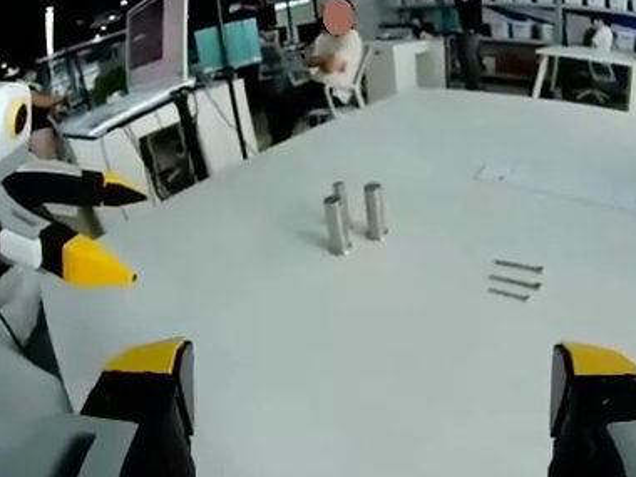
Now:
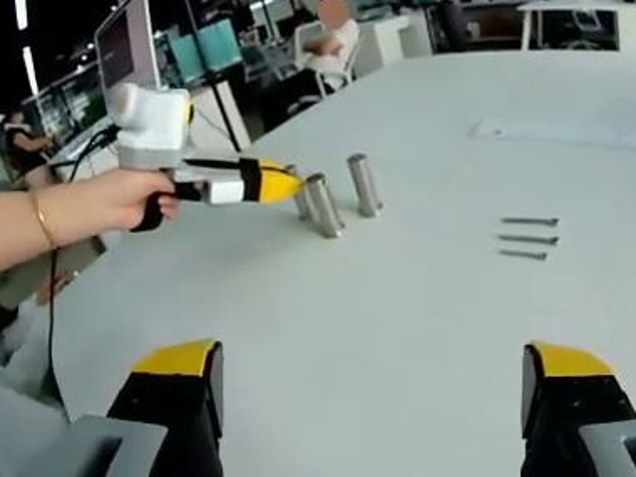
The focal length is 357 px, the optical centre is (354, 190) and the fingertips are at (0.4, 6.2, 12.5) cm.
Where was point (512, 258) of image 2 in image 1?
[498, 297]
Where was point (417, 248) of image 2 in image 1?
[416, 276]
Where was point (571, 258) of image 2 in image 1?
[552, 304]
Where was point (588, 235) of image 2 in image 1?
[571, 285]
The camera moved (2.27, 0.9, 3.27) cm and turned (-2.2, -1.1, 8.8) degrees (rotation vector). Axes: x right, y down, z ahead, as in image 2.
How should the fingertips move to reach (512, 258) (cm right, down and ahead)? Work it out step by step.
In image 1: (498, 297)
Lens distortion: too large to triangulate
Depth by eye ≈ 26.4 cm
Right of the camera ≈ 12.7 cm
Down from the camera ≈ 5.5 cm
Offset = (right, down, depth) - fingertips = (12.7, 5.5, 26.4) - (0.4, 6.2, 12.5) = (12.3, -0.7, 13.9) cm
Between the fingers? no
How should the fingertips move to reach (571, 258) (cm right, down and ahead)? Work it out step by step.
In image 1: (552, 304)
Lens distortion: too large to triangulate
Depth by eye ≈ 24.1 cm
Right of the camera ≈ 17.2 cm
Down from the camera ≈ 5.4 cm
Offset = (right, down, depth) - fingertips = (17.2, 5.4, 24.1) - (0.4, 6.2, 12.5) = (16.8, -0.8, 11.6) cm
Between the fingers? no
